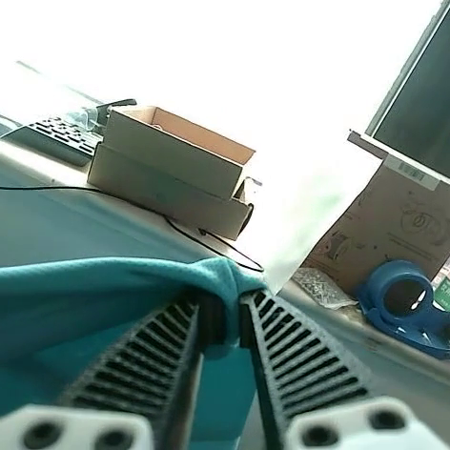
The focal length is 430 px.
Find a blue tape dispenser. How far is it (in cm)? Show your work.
Position in the image: (392, 306)
Edges: (375, 270), (445, 359)
Span in the image = √((445 − 375)² + (359 − 270)²) = 113 px
Physical span ≈ 14.3 cm
Distance = focal length × physical span ÷ span in the image = 430 × 14.3 ÷ 113 = 54.4 cm
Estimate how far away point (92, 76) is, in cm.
79.3
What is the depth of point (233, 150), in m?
0.68
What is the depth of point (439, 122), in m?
0.62
